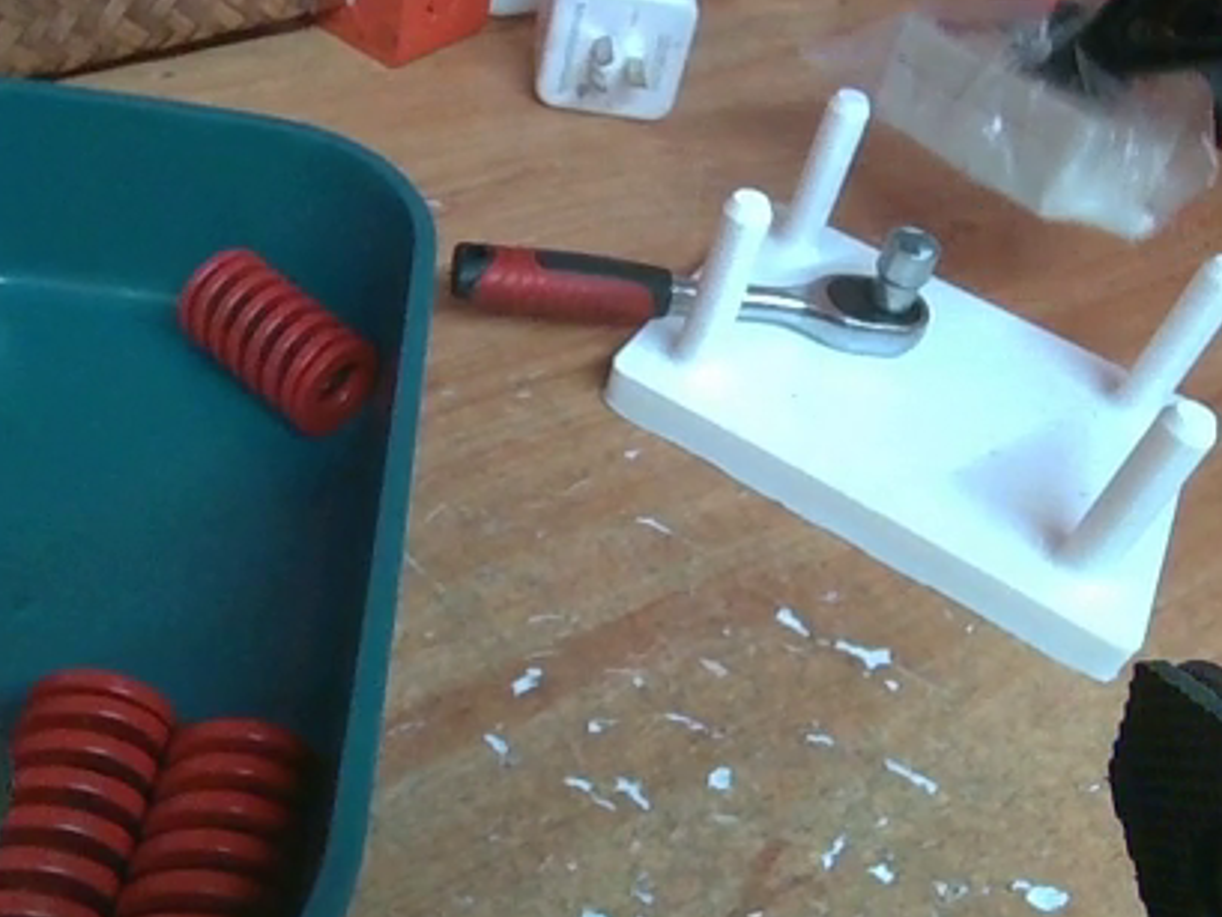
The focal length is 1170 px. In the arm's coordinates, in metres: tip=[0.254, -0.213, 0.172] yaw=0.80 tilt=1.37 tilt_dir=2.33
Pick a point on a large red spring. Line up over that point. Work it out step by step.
Large red spring: pixel (261, 327)
Where the gripper would land: below the image
Gap right in the image ≈ -0.059 m
Gap up in the image ≈ 0.188 m
Image right, in the arm's axes = (cos(yaw), sin(yaw)) = (cos(0.80), sin(0.80)) = (0.697, 0.717)
Image up, in the arm's axes = (-sin(yaw), cos(yaw)) = (-0.717, 0.697)
Move = gap right × image right + gap up × image up = -0.059 × (0.697, 0.717) + 0.188 × (-0.717, 0.697) = (-0.176, 0.089) m
Goal = tip + move = (0.254, -0.213) + (-0.176, 0.089) = (0.078, -0.124) m
Length of the move = √((-0.176)² + 0.089²) = 0.197 m
Already lined up (within 0.02 m)? 0.197 ≥ 0.02, so no
